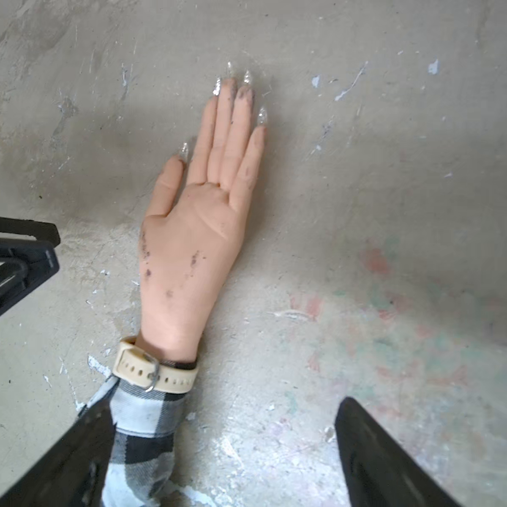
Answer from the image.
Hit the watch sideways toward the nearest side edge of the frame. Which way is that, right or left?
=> left
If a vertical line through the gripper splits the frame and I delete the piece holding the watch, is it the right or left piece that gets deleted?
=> left
